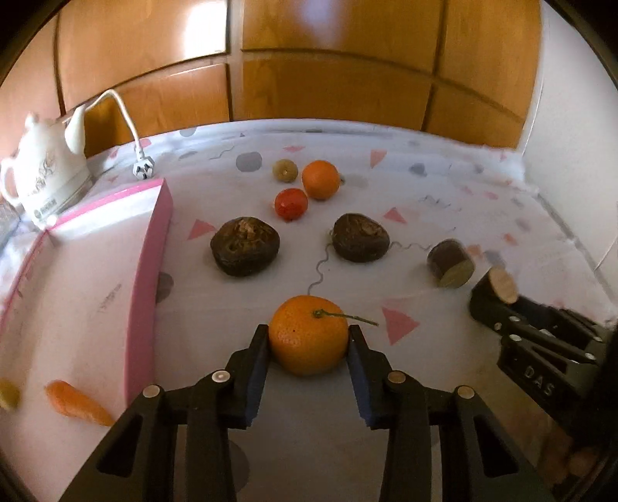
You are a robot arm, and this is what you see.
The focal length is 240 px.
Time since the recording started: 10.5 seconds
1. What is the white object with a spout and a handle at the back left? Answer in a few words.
A white teapot.
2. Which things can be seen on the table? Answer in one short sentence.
The table holds an orange fruit with a stem, a red tomato, other small round and dark produce, cut pieces, a teapot and a pink-rimmed tray with a carrot in it.
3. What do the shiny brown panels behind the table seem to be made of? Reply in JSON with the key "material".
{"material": "wood"}
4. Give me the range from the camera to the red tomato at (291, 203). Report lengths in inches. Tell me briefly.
Maybe 7 in.
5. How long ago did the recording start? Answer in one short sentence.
The recording started 10.5 seconds ago.
